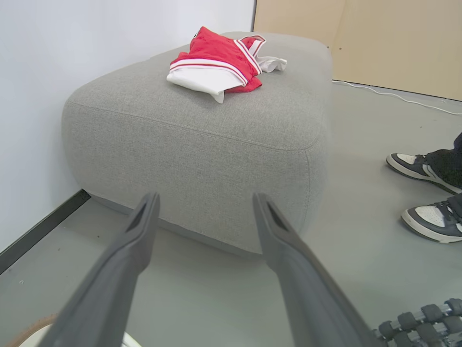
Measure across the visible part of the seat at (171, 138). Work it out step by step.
True size ~ 53.5 cm
Edges: (61, 132), (329, 147)
Size in the image = sqrt((329 - 61)**2 + (147 - 132)**2) = 268 px
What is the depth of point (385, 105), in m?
1.506
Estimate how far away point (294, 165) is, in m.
0.354
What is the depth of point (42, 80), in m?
0.483
